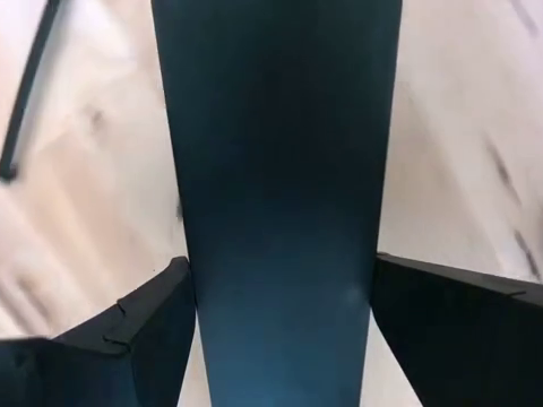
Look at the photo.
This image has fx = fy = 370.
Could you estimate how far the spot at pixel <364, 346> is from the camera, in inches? Roughly 4.1 in.
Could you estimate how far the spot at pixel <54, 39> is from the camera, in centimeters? 14.4 cm or so.
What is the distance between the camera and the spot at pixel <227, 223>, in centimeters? Approximately 9.0 cm.
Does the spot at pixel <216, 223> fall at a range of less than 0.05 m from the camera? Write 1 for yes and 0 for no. 0
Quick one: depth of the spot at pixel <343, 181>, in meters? Around 0.086 m.
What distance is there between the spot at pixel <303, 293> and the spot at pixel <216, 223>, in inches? About 1.2 in.
